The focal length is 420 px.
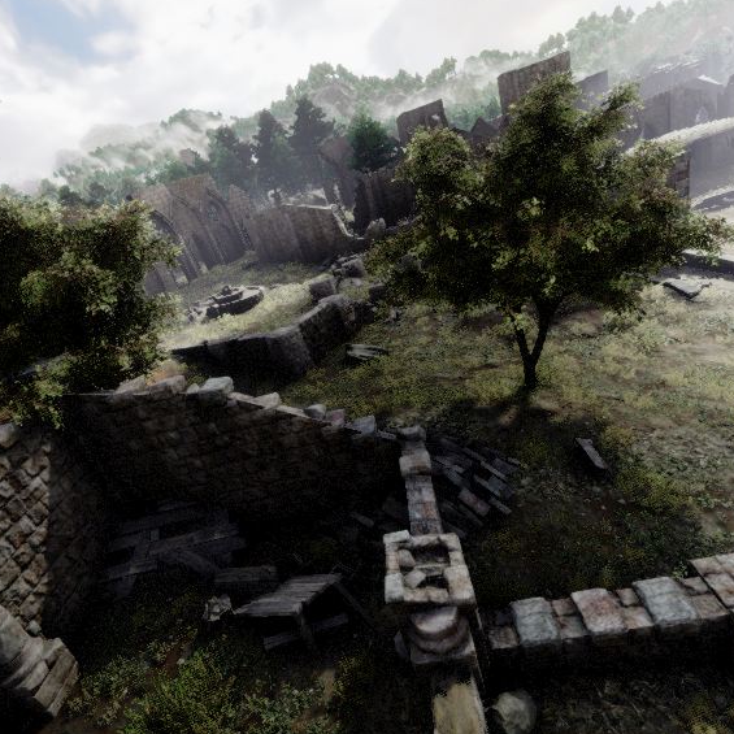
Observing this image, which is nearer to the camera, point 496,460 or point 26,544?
point 26,544

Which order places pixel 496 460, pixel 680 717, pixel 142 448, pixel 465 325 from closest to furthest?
pixel 680 717 < pixel 142 448 < pixel 496 460 < pixel 465 325

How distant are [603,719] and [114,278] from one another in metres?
16.3

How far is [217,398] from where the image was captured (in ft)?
35.5

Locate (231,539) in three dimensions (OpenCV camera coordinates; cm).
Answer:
(-393, 502, 1170)

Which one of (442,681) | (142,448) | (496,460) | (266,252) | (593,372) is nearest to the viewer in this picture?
(442,681)

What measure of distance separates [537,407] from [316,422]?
846cm

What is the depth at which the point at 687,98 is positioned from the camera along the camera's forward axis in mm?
40750

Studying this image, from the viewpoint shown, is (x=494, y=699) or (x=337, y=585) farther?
(x=337, y=585)

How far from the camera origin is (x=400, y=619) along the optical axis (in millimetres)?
6648

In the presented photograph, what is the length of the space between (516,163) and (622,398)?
8.67m

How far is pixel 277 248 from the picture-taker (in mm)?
44424

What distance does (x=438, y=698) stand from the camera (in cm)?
607

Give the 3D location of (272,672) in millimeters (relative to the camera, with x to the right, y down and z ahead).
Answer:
(-1977, 6346, 8281)

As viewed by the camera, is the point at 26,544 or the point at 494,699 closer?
the point at 494,699

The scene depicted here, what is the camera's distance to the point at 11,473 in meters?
9.38

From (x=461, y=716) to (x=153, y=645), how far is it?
24.1 ft

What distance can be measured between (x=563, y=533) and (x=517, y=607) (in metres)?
3.42

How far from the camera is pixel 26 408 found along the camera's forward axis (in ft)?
31.9

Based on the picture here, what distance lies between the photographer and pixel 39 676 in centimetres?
801

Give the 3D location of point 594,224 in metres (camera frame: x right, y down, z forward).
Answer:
(5.74, -3.60, 10.92)

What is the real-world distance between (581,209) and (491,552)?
984 cm

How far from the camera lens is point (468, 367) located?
18.9m
